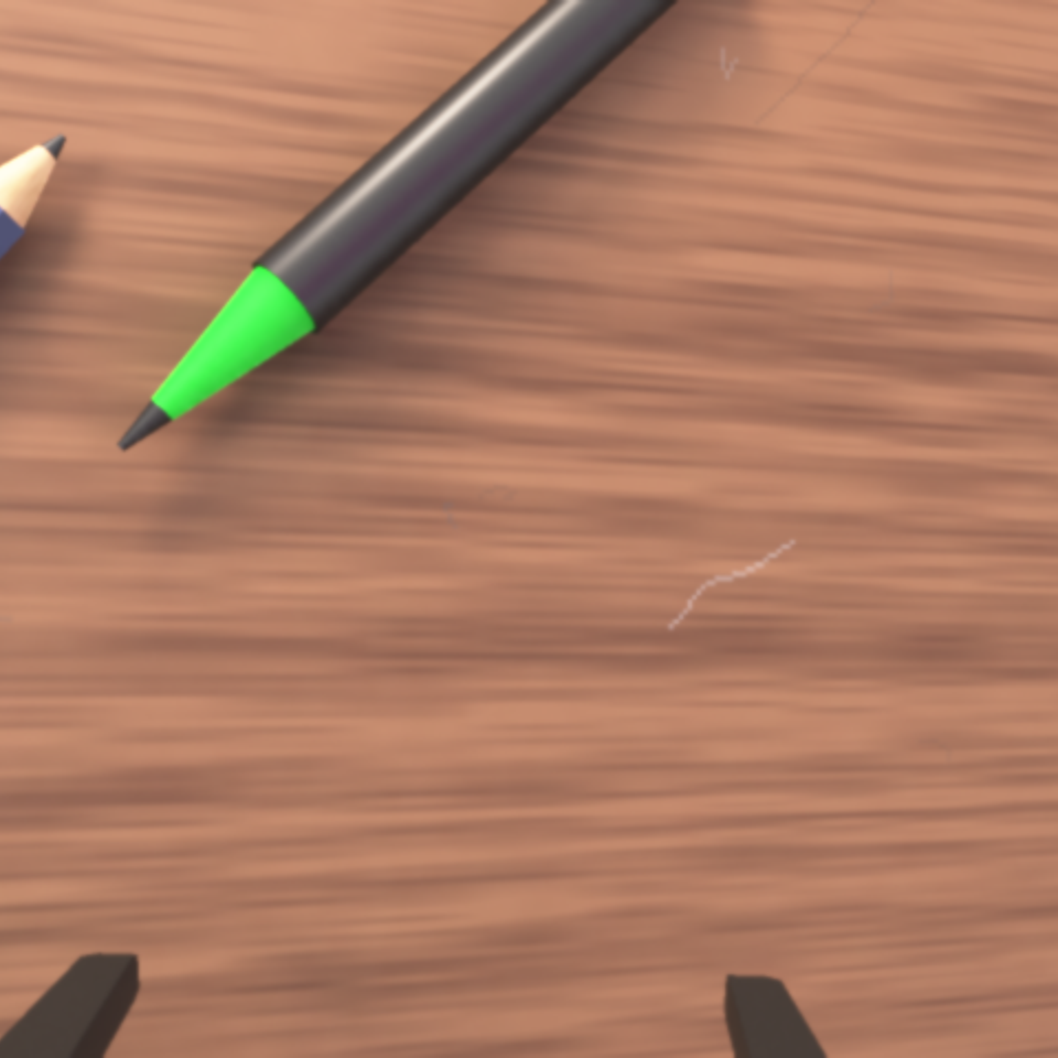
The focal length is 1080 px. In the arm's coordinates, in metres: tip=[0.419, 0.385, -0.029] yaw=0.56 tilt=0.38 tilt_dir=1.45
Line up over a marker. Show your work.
Marker: pixel (402, 192)
Going straight down, the gripper lands at: (399, 912)
Offset right in the picture ≈ -0.005 m
Offset up in the picture ≈ 0.097 m
Picture right, in the arm's axes = (cos(yaw), sin(yaw)) = (cos(0.56), sin(0.56)) = (0.847, 0.531)
Picture up, in the arm's axes = (-sin(yaw), cos(yaw)) = (-0.531, 0.847)
Move = offset right × picture right + offset up × picture up = -0.005 × (0.847, 0.531) + 0.097 × (-0.531, 0.847) = (-0.056, 0.080) m
Goal = tip + move = (0.419, 0.385) + (-0.056, 0.080) = (0.363, 0.465) m
Length of the move = √((-0.056)² + 0.080²) = 0.098 m
Already lined up (within 0.02 m)? 0.098 ≥ 0.02, so no
